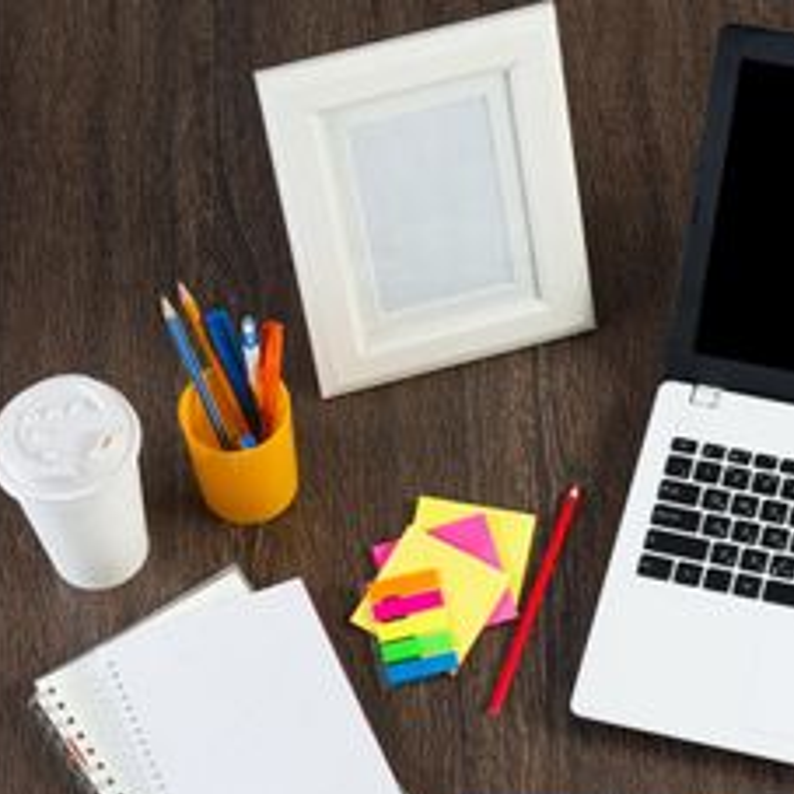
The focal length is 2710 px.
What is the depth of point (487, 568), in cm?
168.4
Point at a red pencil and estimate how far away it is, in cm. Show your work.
Position in the image: (536, 599)
Edges: (491, 711), (575, 487)
Apparent span = sqrt((575 - 491)^2 + (711 - 487)^2) = 239 px
Actual span ≈ 15.0 cm
Depth = focal length * actual span / apparent span = 2710 * 15.0 / 239 = 170.1 cm
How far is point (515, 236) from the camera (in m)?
1.72
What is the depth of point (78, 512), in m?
1.59
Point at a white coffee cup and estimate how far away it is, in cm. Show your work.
Position in the image: (75, 477)
Edges: (47, 379), (113, 585)
Apparent span = sqrt((113 - 47)^2 + (585 - 379)^2) = 216 px
Actual span ≈ 12.6 cm
Depth = focal length * actual span / apparent span = 2710 * 12.6 / 216 = 158.1 cm
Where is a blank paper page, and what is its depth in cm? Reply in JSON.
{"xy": [127, 771], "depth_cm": 161.2}
